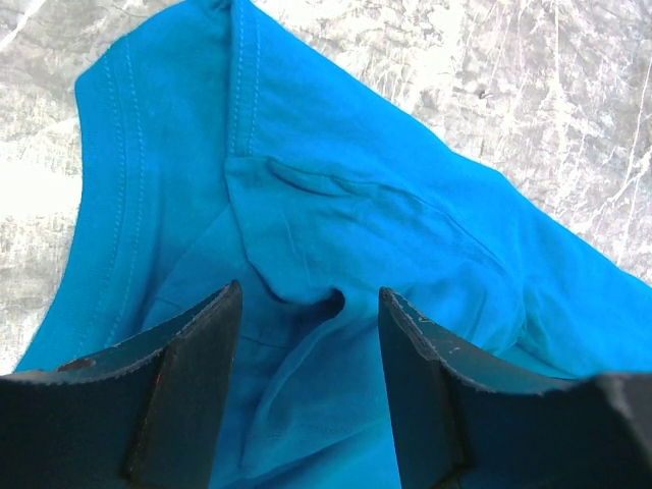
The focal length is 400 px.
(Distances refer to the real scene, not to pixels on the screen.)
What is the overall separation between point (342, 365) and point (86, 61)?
161 mm

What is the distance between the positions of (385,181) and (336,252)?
0.04m

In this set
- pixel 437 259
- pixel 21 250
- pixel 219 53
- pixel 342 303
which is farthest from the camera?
pixel 437 259

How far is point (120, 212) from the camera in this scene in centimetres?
14.9

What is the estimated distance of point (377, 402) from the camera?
0.609ft

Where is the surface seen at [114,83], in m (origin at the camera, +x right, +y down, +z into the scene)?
(-0.078, -0.061, 0.147)

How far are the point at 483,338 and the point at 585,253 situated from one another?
0.14 m

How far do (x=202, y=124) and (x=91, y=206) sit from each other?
5.3cm

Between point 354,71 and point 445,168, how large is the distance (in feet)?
0.23

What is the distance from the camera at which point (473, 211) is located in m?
0.22

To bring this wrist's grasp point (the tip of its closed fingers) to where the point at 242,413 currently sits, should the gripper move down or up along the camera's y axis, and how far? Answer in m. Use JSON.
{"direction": "down", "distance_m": 0.050}

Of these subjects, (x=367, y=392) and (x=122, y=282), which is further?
(x=367, y=392)

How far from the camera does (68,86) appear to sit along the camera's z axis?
14.5 cm

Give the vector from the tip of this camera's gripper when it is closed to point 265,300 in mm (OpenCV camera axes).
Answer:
(-20, 6, 26)

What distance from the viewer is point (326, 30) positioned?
19.9 centimetres

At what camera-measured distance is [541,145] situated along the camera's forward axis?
290 mm

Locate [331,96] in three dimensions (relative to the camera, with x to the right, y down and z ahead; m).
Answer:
(0.003, -0.068, 0.180)

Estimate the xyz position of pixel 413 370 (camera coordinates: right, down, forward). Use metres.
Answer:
(0.021, 0.029, 0.093)

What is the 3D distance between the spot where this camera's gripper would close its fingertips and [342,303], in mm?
41

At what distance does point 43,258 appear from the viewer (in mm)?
142

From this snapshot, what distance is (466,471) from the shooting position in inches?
2.56

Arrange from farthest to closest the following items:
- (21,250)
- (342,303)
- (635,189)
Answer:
(635,189) → (342,303) → (21,250)

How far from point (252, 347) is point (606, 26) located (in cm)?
39.1

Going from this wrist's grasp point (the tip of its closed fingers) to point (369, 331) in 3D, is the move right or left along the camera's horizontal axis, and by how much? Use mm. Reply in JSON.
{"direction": "right", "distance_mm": 27}

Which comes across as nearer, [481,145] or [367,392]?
[367,392]

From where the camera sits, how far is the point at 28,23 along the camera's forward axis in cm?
13.9

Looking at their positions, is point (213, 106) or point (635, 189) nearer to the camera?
point (213, 106)
